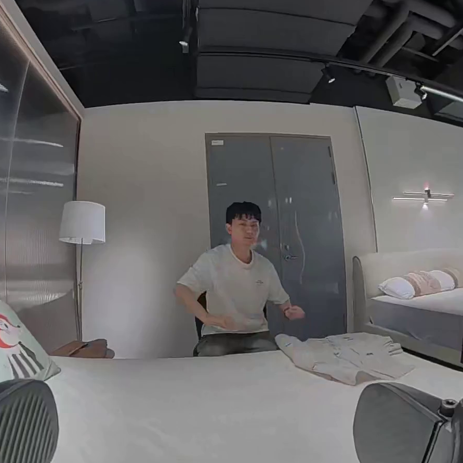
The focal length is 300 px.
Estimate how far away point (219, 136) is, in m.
2.98
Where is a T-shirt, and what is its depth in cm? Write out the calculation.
Position in the image: (238, 289)
Opposite edges: (213, 247), (254, 332)
Size in pixels = sqrt((254 - 213)^2 + (332 - 247)^2) = 94 px
Actual size: about 52.3 cm
Distance = focal length * actual size / size in pixels = 300 * 52.3 / 94 = 166.9 cm
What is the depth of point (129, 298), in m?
2.72
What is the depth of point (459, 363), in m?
1.40
